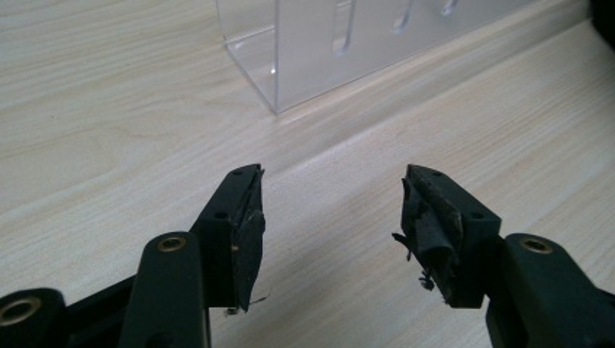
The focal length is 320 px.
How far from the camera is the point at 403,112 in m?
0.19

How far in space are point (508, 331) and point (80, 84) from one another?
0.22 metres

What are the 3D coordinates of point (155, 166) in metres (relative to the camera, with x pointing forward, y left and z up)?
(0.157, 0.076, 0.004)

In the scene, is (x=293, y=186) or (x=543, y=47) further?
(x=543, y=47)

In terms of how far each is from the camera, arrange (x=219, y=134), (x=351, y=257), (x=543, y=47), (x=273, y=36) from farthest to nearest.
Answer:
(x=543, y=47) → (x=273, y=36) → (x=219, y=134) → (x=351, y=257)

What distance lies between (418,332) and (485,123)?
0.13 meters

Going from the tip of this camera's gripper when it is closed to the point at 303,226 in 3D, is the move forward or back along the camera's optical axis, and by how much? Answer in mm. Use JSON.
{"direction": "forward", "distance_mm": 35}

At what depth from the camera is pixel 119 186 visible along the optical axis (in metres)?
0.15

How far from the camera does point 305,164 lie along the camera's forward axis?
16.5cm

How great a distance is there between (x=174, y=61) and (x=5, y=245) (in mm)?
126

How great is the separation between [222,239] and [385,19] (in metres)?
0.14

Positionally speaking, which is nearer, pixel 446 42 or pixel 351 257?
pixel 351 257

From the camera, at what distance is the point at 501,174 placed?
0.568 feet

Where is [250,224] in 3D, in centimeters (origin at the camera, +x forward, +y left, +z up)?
(8.4, 1.5, -1.3)

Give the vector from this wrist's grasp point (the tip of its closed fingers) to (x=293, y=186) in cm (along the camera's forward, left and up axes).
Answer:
(4.5, 1.7, 0.1)

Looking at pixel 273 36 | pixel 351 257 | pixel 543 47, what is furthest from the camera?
pixel 543 47

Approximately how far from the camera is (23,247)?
0.13 meters

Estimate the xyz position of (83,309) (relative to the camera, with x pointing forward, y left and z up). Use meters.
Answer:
(0.061, 0.044, -0.027)

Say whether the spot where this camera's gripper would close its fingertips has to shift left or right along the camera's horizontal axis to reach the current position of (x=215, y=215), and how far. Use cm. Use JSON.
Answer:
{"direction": "left", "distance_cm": 3.1}

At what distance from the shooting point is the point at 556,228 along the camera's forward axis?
0.524ft

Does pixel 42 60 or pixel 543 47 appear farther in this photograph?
pixel 543 47

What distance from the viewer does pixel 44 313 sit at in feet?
0.17

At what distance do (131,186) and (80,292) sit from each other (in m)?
0.05

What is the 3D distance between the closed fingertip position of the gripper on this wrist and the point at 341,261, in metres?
0.04

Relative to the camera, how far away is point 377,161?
0.559 ft

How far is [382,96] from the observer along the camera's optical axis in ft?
0.64

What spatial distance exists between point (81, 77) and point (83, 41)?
0.03m
